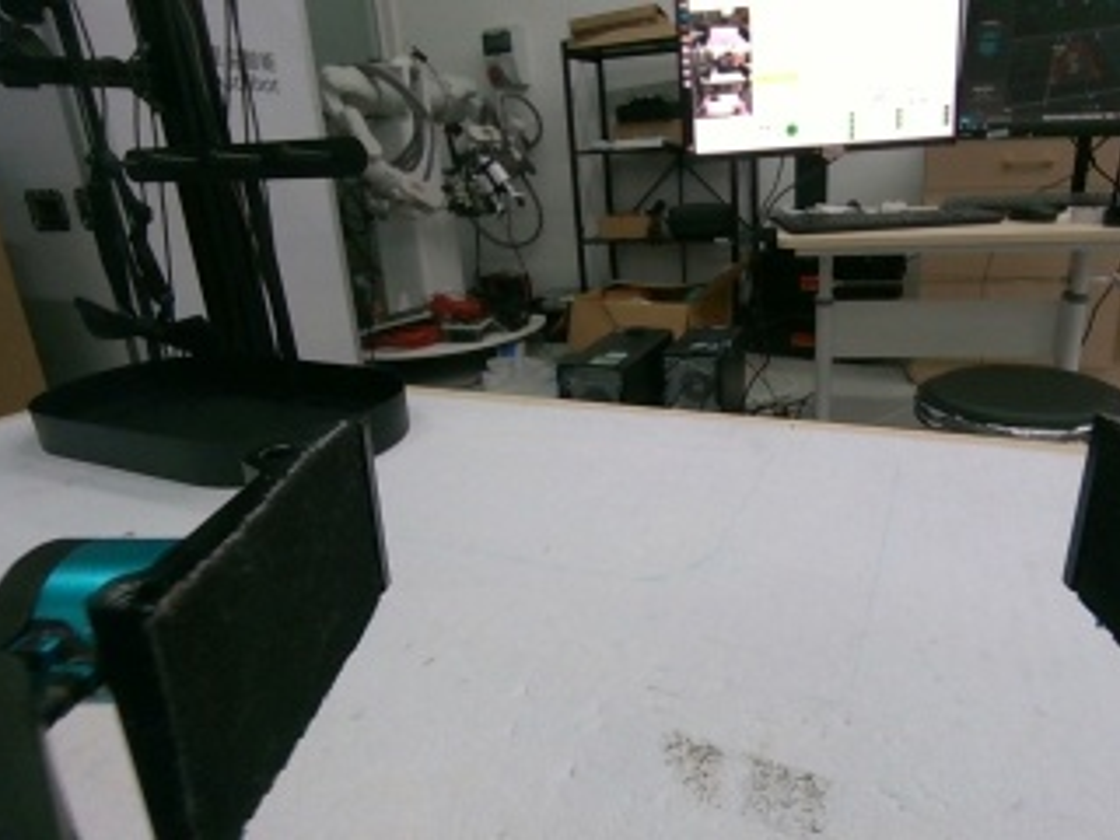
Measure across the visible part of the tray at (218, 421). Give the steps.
Physical size ≈ 25.5 cm
Edges: (33, 421), (407, 421)
Apparent size = 407 - 33 = 374 px
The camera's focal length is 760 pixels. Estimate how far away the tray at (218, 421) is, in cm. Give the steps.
Depth = focal length * physical size / apparent size = 760 * 25.5 / 374 = 51.8 cm
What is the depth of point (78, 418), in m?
0.574
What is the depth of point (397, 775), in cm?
23.0
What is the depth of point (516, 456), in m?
0.470
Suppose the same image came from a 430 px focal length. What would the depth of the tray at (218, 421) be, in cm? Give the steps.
Depth = focal length * physical size / apparent size = 430 * 25.5 / 374 = 29.3 cm
